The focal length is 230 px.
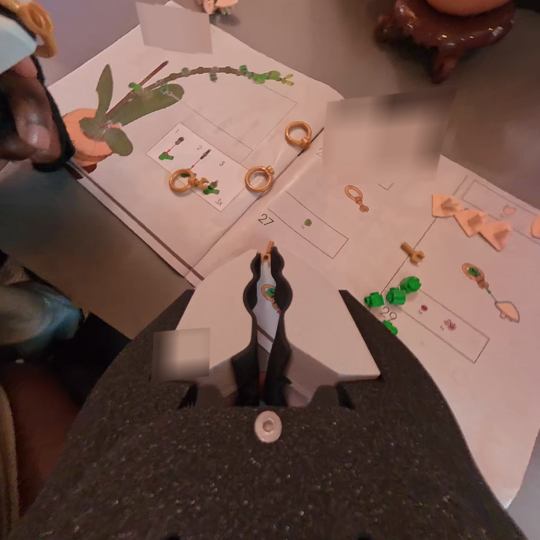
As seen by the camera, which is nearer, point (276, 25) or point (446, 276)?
point (446, 276)

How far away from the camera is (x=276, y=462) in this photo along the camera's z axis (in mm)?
44

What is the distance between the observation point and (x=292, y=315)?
8.3cm

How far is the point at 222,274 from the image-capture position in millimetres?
102

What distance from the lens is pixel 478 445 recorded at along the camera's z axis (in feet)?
0.38

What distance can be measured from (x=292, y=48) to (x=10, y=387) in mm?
332

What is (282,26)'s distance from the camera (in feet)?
0.65

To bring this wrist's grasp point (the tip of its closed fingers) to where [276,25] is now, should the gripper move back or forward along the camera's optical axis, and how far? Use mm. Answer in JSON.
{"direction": "forward", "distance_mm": 55}

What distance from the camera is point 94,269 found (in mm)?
152

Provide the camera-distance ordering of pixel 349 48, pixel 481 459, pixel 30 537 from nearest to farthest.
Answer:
pixel 30 537, pixel 481 459, pixel 349 48

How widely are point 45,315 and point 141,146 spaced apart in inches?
8.23

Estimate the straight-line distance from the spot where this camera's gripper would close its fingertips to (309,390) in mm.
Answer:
87

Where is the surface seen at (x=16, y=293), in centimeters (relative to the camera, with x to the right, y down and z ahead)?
(-25.7, 2.4, 22.9)

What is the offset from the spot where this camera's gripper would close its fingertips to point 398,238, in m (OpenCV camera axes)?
(0.084, -0.010, 0.002)

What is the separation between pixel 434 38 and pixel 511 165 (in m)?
0.10

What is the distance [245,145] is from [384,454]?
0.604ft

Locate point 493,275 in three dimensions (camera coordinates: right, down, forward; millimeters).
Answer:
(134, 3, 136)

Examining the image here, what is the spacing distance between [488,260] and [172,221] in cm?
20.4

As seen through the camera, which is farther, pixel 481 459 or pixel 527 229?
pixel 527 229

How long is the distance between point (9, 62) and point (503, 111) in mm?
270

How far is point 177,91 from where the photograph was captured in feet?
0.61

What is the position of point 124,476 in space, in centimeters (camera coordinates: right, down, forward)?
(-2.7, 3.9, 4.2)

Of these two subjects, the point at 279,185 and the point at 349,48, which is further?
the point at 349,48

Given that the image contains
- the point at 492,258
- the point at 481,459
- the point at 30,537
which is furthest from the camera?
the point at 492,258

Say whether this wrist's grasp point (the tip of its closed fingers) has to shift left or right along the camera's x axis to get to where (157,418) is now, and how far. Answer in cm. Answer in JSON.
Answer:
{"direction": "left", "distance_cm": 2.5}

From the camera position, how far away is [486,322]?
13.0cm

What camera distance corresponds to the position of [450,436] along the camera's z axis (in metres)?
0.05
